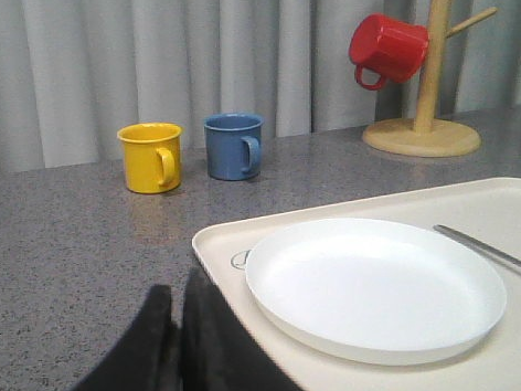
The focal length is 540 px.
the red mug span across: 93mm.
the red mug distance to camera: 671mm.
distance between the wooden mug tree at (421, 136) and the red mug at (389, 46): 149mm.
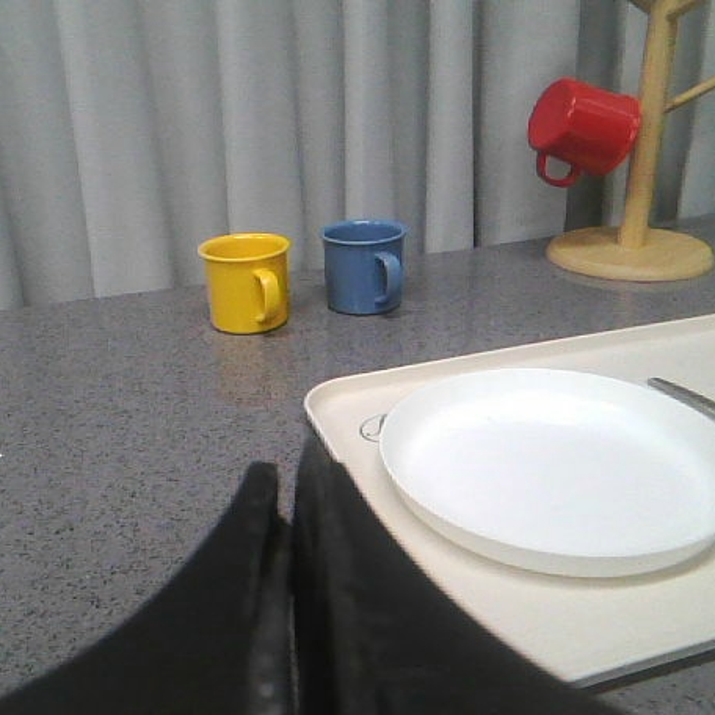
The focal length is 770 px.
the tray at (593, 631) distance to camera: 314mm.
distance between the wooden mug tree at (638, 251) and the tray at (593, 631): 528mm.
